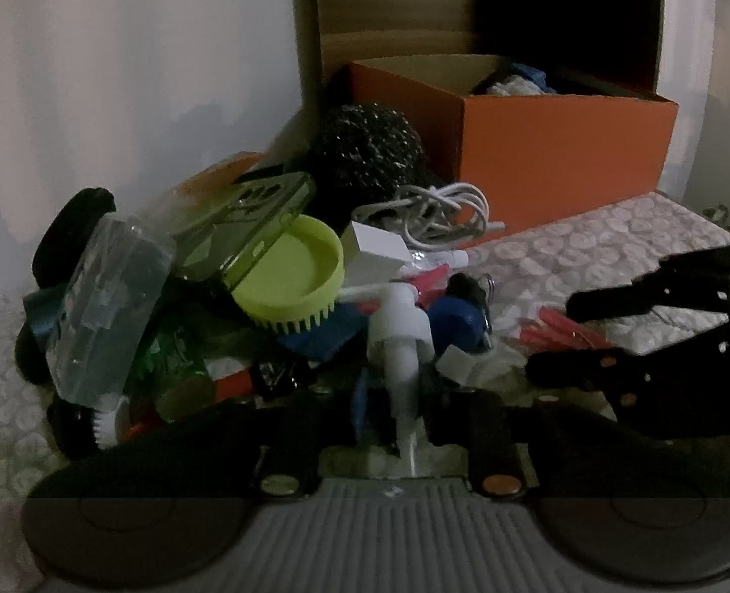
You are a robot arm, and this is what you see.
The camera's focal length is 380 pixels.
is the spot at 402,129 closer than 8.9 cm to the camera no
Distance of the spot at 106,104 from the lens? The picture puts the spot at 106,104 at a depth of 24.9 cm.
At what distance from the camera does the spot at 693,188 appear? The camera sees the spot at 693,188 at a depth of 101.7 cm.
Report the depth value at the spot at 624,216. As far as I can tell, the spot at 624,216 is 28.6 cm from the camera.
Find the distance between the spot at 324,359 and the camera. The spot at 324,359 appears at a camera distance of 16.4 cm.
Range to the spot at 532,101? The z-distance from the camera to the spot at 532,101 is 19.8 cm.
